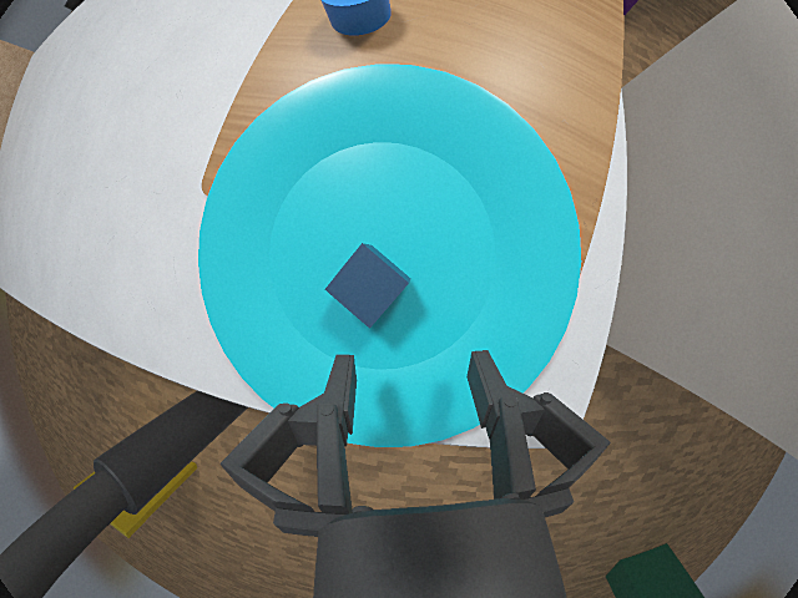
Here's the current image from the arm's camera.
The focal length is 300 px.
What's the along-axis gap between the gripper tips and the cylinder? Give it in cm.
9.9
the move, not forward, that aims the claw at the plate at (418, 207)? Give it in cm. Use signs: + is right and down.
+0.7, -5.4
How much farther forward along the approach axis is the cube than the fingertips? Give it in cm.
2.5
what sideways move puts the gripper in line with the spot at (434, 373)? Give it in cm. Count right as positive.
+1.5
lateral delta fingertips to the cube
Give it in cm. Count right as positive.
-1.9
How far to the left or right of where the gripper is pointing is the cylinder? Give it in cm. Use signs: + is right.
-2.7
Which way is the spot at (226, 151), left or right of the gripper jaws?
left
